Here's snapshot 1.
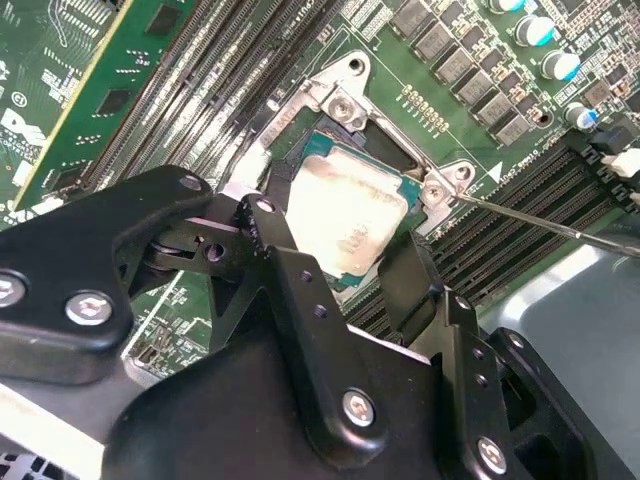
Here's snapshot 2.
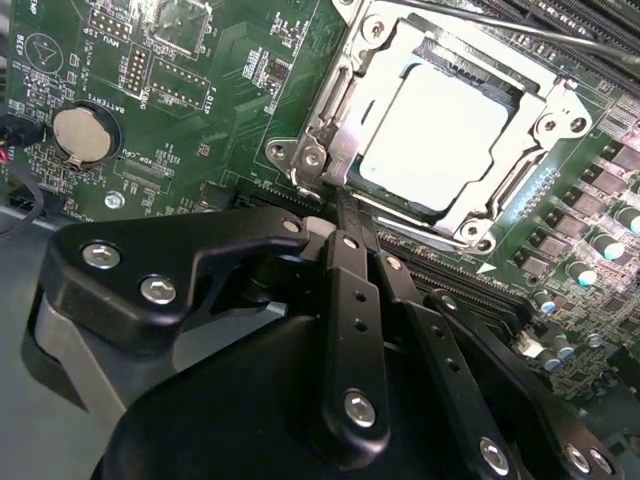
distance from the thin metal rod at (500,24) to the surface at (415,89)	1.3 inches.
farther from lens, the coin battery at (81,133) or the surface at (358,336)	The coin battery at (81,133).
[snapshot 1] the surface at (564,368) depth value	5.7 inches.
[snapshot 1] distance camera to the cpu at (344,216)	5.9 inches.
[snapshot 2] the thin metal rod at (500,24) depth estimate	4.9 inches.
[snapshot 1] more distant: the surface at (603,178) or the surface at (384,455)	The surface at (603,178).
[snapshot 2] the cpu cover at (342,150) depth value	5.6 inches.
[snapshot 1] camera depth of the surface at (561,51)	5.0 inches.
